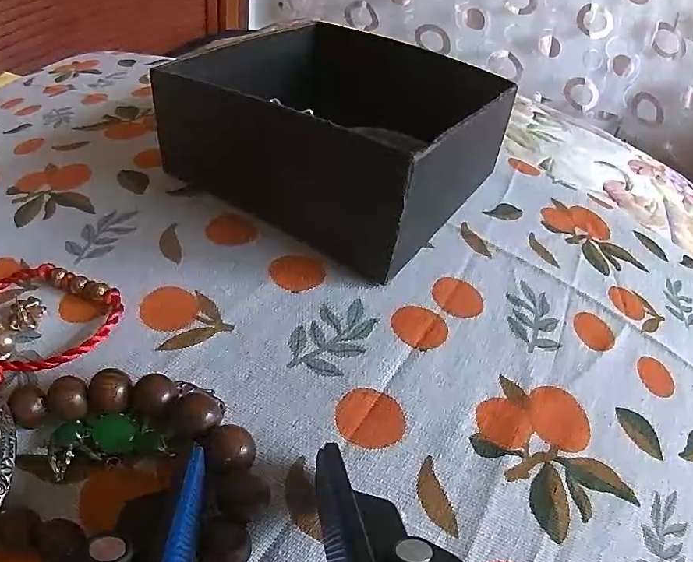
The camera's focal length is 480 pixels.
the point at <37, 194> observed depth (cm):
20
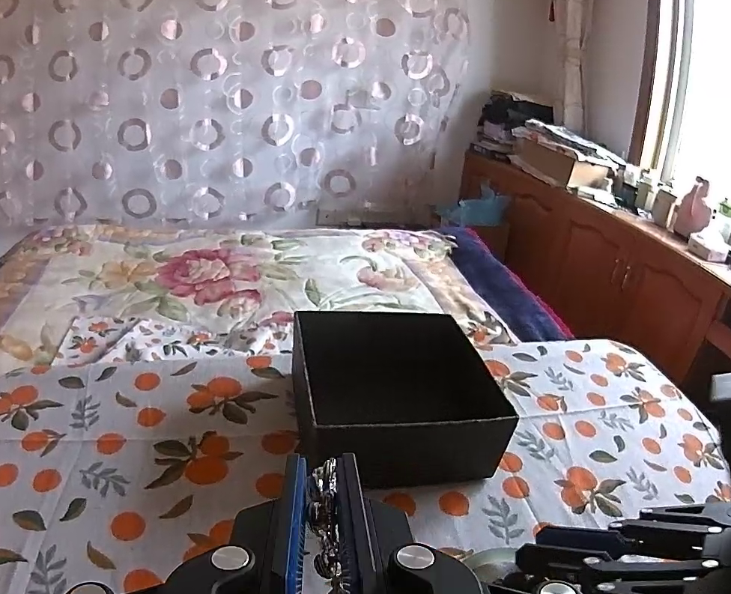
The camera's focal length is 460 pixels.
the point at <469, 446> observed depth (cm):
26
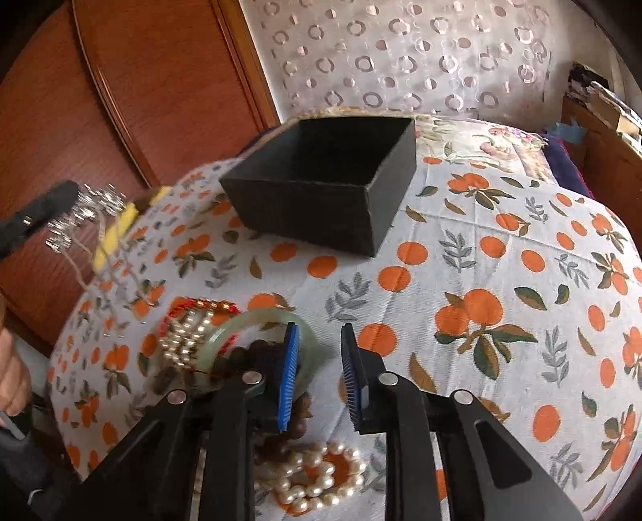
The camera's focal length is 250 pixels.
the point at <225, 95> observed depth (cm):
90
